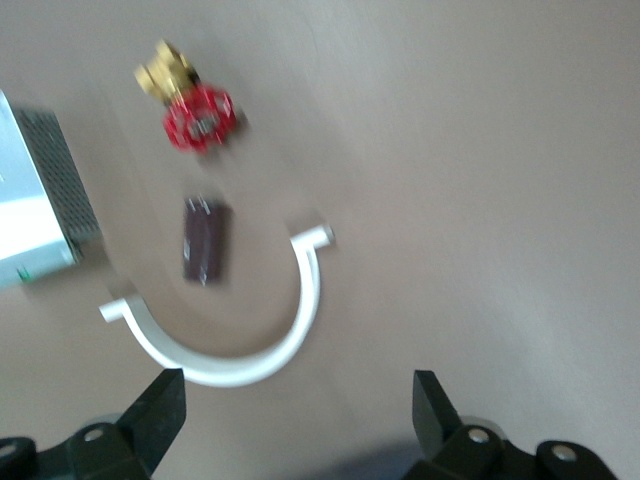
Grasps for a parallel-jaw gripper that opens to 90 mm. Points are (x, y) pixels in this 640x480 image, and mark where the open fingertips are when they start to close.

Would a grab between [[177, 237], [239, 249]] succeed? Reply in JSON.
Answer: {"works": true}

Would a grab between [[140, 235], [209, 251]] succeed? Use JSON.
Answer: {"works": false, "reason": "finger_hits_object"}

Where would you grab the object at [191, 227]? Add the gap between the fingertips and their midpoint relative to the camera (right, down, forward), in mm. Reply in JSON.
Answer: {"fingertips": [[181, 237], [236, 243]], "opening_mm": 46, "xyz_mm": [-90, -3, 305]}

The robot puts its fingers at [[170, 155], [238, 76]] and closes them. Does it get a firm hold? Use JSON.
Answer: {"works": true}

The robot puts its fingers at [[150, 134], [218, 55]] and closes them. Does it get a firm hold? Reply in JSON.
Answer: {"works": false, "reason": "slips"}

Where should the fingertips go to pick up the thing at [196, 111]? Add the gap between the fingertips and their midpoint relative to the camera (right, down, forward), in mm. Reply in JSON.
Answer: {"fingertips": [[186, 86], [228, 155]], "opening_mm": 57, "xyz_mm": [-83, -88, 277]}

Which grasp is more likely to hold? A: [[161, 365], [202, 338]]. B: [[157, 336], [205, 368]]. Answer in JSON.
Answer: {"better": "A", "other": "too_narrow"}

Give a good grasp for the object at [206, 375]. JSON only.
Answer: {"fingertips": [[246, 345], [262, 382]]}

